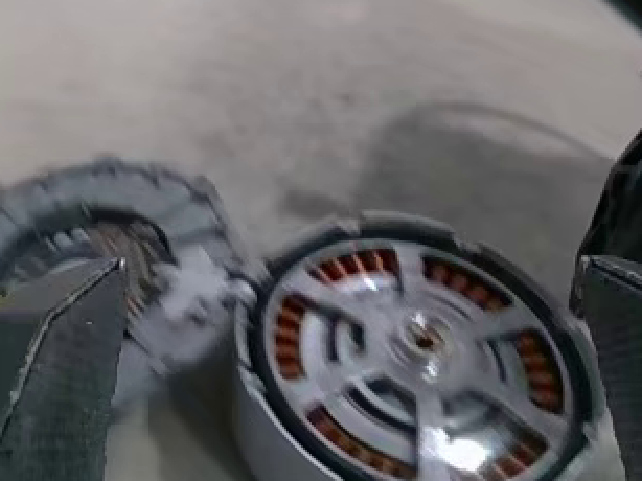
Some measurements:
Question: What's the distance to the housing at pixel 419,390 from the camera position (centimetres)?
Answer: Depth: 17.8 cm.

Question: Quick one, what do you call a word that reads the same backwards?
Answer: A palindrome

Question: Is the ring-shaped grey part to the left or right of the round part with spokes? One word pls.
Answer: Left

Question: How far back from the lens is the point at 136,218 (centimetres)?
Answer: I'd estimate 20.1 cm.

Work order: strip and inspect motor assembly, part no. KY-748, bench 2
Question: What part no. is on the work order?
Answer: KY-748

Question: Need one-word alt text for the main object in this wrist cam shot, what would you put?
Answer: Motor

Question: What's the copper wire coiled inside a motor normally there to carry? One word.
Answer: Current

